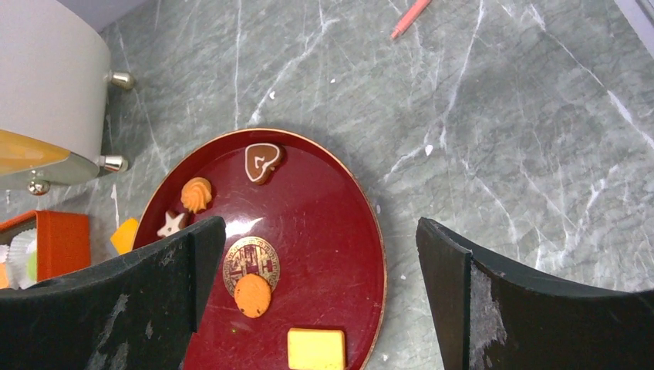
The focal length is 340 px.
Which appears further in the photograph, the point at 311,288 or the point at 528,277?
the point at 311,288

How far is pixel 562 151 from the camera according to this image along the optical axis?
0.935 ft

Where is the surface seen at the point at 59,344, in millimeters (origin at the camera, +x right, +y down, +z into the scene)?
(-50, 30, 61)

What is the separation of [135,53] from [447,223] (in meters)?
0.503

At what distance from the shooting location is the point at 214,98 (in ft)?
1.406

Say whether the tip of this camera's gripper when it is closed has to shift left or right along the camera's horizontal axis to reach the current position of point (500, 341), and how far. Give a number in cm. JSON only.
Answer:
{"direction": "right", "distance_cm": 4.4}

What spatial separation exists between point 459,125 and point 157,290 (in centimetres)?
29.5

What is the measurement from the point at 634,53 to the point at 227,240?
0.424 metres

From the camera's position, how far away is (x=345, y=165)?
0.350 m

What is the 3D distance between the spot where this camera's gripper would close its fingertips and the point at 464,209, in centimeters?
19.8

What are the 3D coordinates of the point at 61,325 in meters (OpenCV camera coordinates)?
(-0.049, 0.026, 0.060)

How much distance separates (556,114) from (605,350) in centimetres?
30.0

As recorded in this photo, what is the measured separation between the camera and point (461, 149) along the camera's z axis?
313 millimetres

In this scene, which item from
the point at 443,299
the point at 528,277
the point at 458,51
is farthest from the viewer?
the point at 458,51

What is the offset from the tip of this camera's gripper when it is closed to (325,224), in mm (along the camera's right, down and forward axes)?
(-2, 23, 191)

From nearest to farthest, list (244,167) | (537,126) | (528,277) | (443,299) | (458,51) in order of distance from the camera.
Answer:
1. (528,277)
2. (443,299)
3. (537,126)
4. (458,51)
5. (244,167)

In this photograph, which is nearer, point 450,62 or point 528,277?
point 528,277

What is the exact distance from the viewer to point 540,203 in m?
0.283

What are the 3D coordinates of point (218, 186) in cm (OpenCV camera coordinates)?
(-13.5, 0.4, 39.3)

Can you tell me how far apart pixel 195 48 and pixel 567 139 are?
1.483 ft

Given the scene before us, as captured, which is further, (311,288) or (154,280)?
(311,288)

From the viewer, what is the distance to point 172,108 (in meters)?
0.449

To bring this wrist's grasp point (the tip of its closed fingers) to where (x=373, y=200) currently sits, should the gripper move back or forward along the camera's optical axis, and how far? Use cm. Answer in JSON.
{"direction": "forward", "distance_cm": 18.3}

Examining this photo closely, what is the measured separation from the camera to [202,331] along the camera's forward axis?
363 mm

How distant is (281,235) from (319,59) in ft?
0.672

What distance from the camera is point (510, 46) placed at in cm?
31.7

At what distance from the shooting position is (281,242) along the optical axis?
0.352 m
